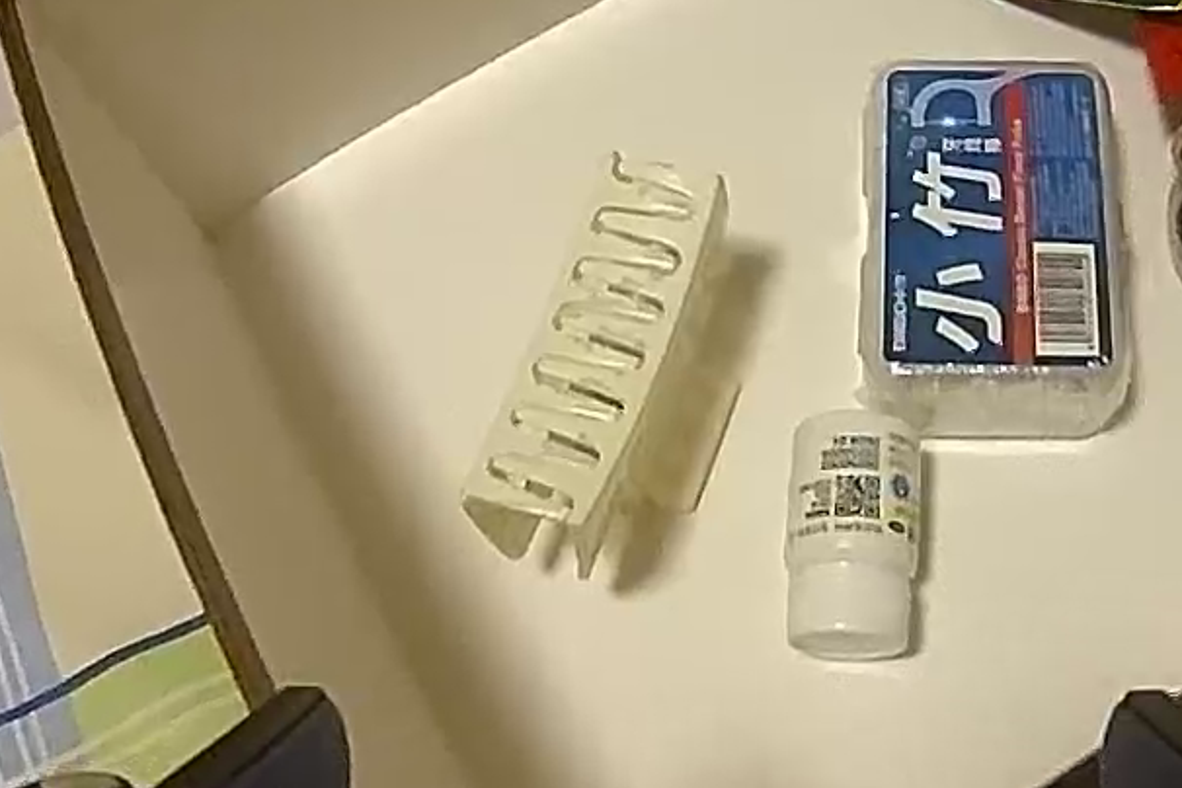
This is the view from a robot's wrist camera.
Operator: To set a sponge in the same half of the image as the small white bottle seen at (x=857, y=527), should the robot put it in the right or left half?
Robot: right
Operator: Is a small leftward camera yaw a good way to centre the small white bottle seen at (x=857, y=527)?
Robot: no
